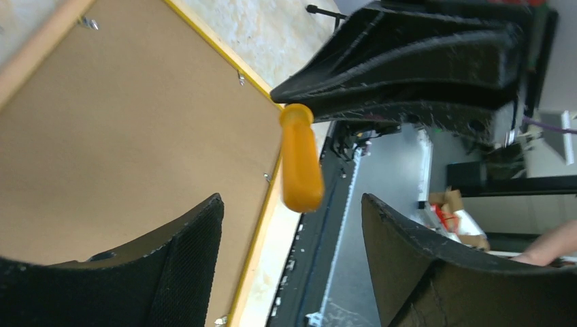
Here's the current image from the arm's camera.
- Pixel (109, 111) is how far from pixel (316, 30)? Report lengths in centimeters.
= 46.5
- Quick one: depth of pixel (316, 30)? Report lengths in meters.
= 0.630
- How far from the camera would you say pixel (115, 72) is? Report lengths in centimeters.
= 31.5
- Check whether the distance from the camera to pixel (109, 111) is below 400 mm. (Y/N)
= Y.
